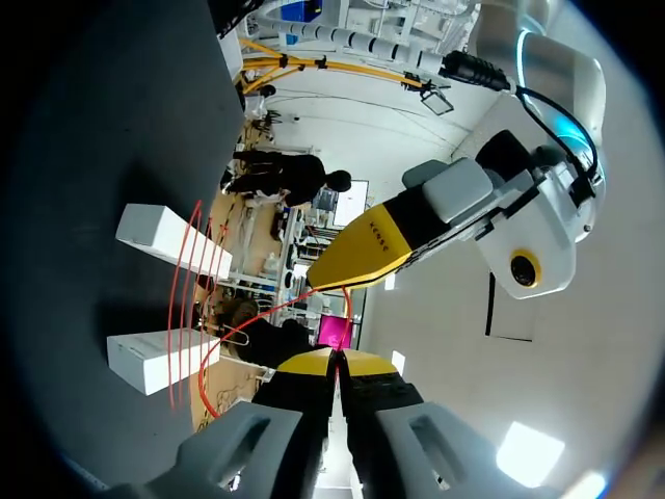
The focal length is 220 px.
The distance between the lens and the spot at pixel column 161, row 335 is 0.32m.
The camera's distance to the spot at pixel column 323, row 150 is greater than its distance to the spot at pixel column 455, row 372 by 1.27m.
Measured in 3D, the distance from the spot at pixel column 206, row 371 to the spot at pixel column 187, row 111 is 2.42m.
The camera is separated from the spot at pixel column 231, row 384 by 2.43m.
